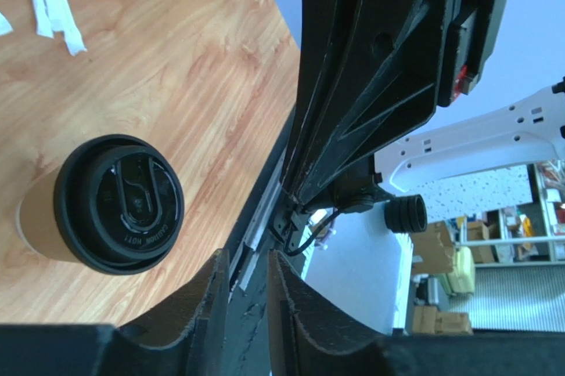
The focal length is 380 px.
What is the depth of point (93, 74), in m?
0.34
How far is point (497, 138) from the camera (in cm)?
38.8
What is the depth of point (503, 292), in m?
4.04
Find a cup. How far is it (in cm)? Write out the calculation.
Location: (117, 205)
Edges: (64, 162), (149, 269)
Apparent span = sqrt((149 - 64)**2 + (269 - 162)**2) = 137 px
Physical span ~ 8.0 cm
Distance = focal length * physical span / apparent span = 380 * 8.0 / 137 = 22.2 cm
